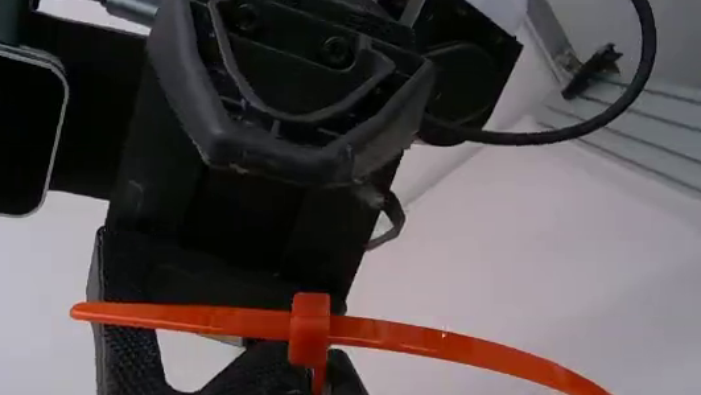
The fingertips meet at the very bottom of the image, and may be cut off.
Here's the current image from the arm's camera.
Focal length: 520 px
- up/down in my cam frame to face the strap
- up
